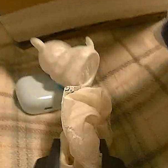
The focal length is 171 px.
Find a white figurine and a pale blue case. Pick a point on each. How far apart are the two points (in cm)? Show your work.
White figurine: pixel (68, 64), depth ~ 14.9 cm
Pale blue case: pixel (36, 97), depth ~ 15.8 cm
Difference across the image ~ 4.2 cm
Depth difference = 15.8 - 14.9 = 0.9 cm
Distance = sqrt(difference across the image**2 + depth difference**2) = sqrt(4.2**2 + 0.9**2) = 4.3 cm
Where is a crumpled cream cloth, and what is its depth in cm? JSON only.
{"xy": [82, 133], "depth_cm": 10.3}
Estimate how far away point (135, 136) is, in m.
0.125
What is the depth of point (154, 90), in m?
0.136
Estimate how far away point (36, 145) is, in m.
0.122
